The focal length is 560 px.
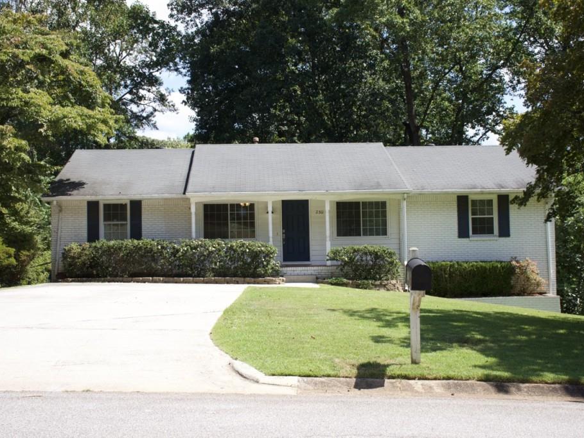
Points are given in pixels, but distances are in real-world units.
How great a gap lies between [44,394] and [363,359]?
3868mm

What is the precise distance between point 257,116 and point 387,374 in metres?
26.3

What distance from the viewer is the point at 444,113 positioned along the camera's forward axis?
117ft

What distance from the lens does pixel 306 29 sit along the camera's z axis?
31697 mm

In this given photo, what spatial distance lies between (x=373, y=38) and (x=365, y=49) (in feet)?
2.32

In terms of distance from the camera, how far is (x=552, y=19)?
11729mm

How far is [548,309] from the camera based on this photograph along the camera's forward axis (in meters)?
19.1

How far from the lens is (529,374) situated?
6960mm

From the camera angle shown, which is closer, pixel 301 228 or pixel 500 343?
pixel 500 343

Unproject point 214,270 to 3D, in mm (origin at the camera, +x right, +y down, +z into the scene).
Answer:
(-2473, 1625, 17994)

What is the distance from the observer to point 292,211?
2044 cm

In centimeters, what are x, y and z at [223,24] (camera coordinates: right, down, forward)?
(-419, -1197, 3482)

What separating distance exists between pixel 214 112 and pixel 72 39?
12.5 m

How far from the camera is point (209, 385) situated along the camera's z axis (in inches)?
263

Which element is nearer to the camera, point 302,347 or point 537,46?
point 302,347

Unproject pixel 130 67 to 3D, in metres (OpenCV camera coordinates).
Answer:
(-10.25, -9.58, 35.85)

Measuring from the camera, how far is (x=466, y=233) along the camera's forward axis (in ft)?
66.6

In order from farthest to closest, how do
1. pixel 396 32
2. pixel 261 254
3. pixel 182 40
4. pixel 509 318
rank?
pixel 182 40 → pixel 396 32 → pixel 261 254 → pixel 509 318

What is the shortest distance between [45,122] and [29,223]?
533 centimetres

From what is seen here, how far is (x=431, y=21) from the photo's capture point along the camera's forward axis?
29.5m

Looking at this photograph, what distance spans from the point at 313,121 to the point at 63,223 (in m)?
16.1

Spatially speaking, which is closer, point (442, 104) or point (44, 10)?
point (44, 10)

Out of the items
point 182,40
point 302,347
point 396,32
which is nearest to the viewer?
point 302,347
